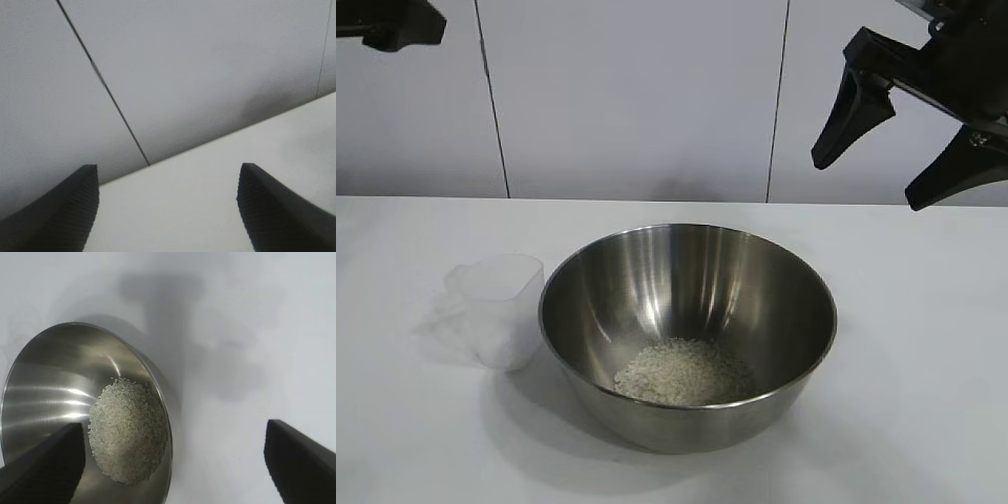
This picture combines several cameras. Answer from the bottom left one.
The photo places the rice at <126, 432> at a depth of 305 mm.
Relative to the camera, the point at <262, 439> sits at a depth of 254 mm.
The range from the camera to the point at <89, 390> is 322 mm.
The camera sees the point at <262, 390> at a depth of 256 mm.
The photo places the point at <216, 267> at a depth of 277 mm.
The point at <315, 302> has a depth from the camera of 242 mm.
